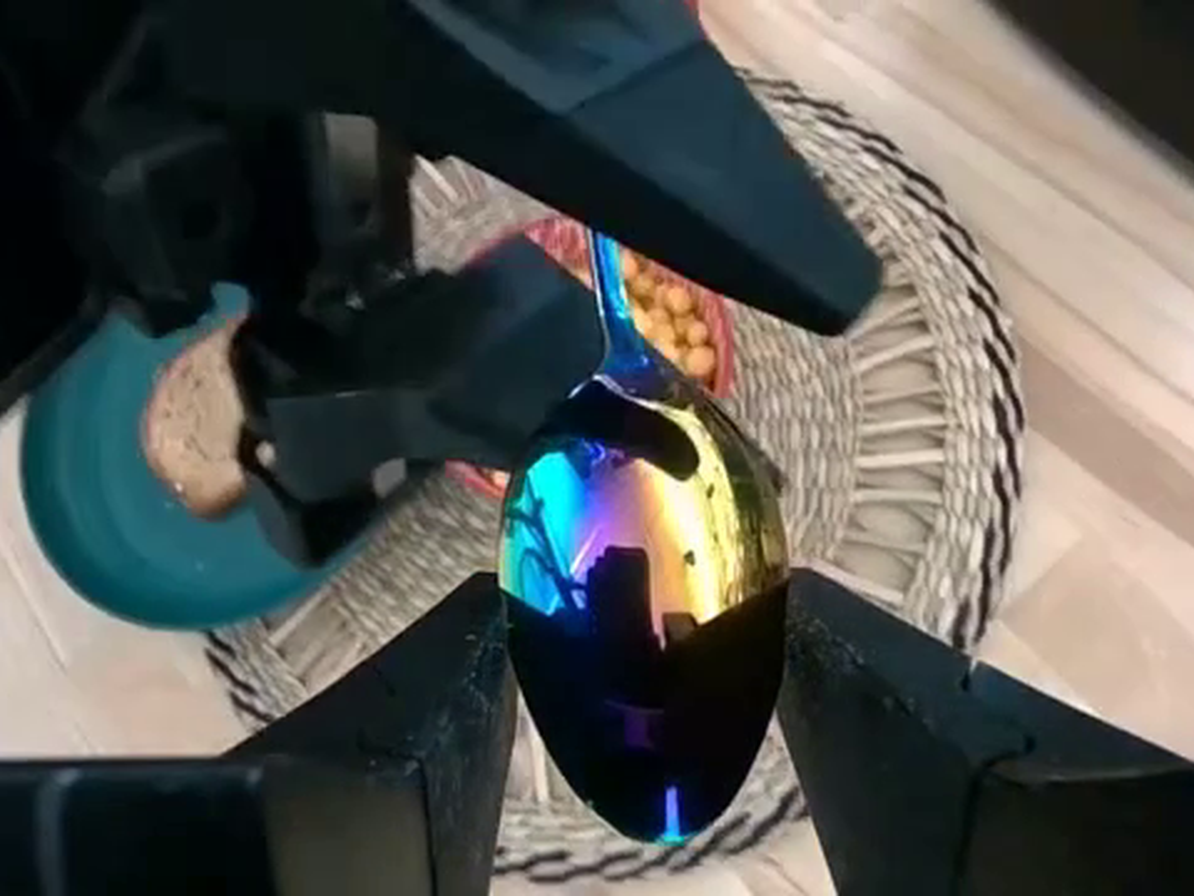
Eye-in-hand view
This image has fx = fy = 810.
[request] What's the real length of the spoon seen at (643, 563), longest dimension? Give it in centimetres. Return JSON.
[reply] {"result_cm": 6.1}
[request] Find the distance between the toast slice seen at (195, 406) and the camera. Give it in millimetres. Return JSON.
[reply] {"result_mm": 369}
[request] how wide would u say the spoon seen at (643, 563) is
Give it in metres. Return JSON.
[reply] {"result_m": 0.035}
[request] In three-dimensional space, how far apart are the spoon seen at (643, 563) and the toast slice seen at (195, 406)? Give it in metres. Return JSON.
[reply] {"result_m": 0.337}
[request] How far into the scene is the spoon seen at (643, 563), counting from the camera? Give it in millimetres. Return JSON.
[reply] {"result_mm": 89}
